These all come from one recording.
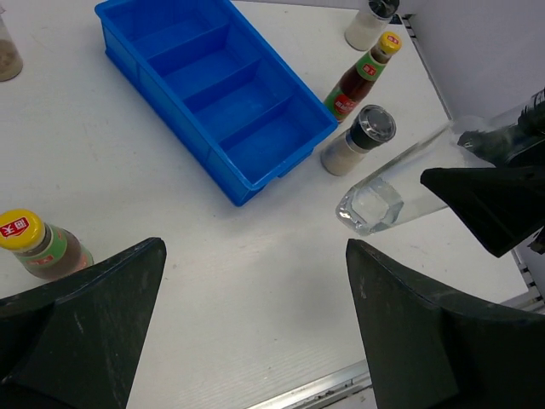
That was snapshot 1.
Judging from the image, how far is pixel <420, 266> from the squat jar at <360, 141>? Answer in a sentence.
The distance separating pixel <420, 266> and the squat jar at <360, 141> is roughly 10.3 inches.
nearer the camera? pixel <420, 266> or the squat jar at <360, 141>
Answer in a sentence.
Between pixel <420, 266> and the squat jar at <360, 141>, the one closer to the camera is the squat jar at <360, 141>.
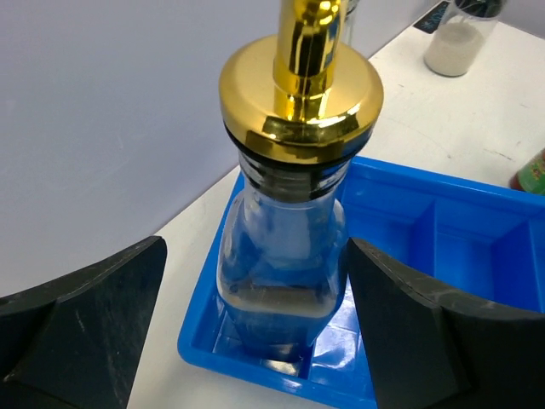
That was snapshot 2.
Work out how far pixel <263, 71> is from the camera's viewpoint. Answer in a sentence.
The photo places pixel <263, 71> at a depth of 2.8 inches.
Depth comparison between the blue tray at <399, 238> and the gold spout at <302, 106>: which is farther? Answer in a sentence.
Between the blue tray at <399, 238> and the gold spout at <302, 106>, the object deeper in the scene is the blue tray.
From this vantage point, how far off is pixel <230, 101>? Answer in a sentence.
Pixel <230, 101> has a depth from the camera of 2.7 inches.
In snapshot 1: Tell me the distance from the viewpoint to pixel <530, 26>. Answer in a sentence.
The z-distance from the camera to pixel <530, 26> is 25.1 inches.
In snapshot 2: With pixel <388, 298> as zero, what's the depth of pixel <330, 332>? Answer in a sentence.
The depth of pixel <330, 332> exceeds that of pixel <388, 298> by 7.9 inches.
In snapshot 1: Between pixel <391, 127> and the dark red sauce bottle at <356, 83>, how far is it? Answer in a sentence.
The 3D distance between the dark red sauce bottle at <356, 83> and pixel <391, 127> comes to 3.8 inches.
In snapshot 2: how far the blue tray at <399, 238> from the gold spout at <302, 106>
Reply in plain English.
Straight-line distance, the blue tray at <399, 238> to the gold spout at <302, 106>: 12.4 inches.
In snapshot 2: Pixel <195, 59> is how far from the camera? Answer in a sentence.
Along the camera's viewing axis, pixel <195, 59> is 10.5 inches out.
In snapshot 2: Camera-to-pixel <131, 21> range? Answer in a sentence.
The photo places pixel <131, 21> at a depth of 8.2 inches.
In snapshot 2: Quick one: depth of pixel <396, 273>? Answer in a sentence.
The camera is separated from pixel <396, 273> by 3.9 inches.
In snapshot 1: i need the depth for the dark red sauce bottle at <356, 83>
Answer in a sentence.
The dark red sauce bottle at <356, 83> lies at roughly 21.1 inches from the camera.
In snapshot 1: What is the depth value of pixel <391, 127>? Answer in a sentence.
Measured from the camera, pixel <391, 127> is 19.6 inches away.
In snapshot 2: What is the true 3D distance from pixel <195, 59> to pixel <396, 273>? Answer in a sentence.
The real-world distance between pixel <195, 59> and pixel <396, 273> is approximately 9.3 inches.
